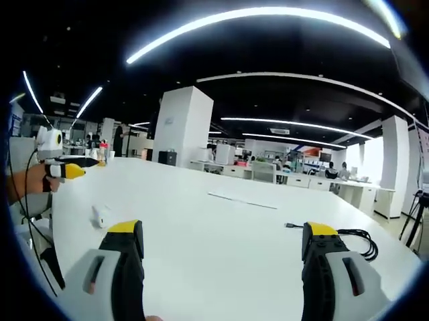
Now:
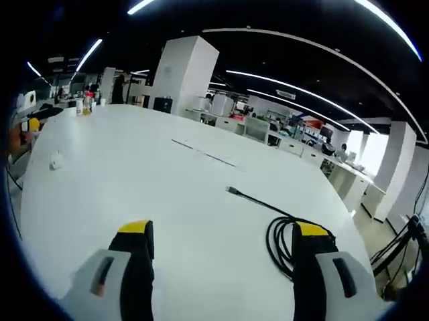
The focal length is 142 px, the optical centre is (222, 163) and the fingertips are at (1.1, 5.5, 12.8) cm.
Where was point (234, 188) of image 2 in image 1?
[290, 223]
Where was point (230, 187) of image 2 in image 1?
[287, 223]
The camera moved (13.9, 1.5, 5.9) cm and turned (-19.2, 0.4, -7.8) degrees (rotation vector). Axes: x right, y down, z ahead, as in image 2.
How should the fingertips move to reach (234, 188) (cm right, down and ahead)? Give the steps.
In image 1: (290, 223)
Lens distortion: too large to triangulate
Depth: about 30.5 cm
Right of the camera = (x - centre x) * depth / focal length = (234 - 222) * 30.5 / 142 = 2.6 cm
Down from the camera = (y - centre y) * depth / focal length = (188 - 163) * 30.5 / 142 = 5.4 cm
From the fingertips = (right, down, depth) - fingertips = (2.6, 5.4, 30.5) - (1.1, 5.5, 12.8) = (1.5, -0.1, 17.7) cm
Between the fingers? no
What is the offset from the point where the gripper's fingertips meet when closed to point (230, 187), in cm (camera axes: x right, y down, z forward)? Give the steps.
In image 1: (287, 223)
Lens distortion: too large to triangulate
Depth: about 30.7 cm
Right of the camera = (x - centre x) * depth / focal length = (230 - 222) * 30.7 / 142 = 1.7 cm
Down from the camera = (y - centre y) * depth / focal length = (187 - 163) * 30.7 / 142 = 5.2 cm
From the fingertips = (right, down, depth) - fingertips = (1.7, 5.2, 30.7) - (1.1, 5.5, 12.8) = (0.6, -0.3, 17.9) cm
Between the fingers? no
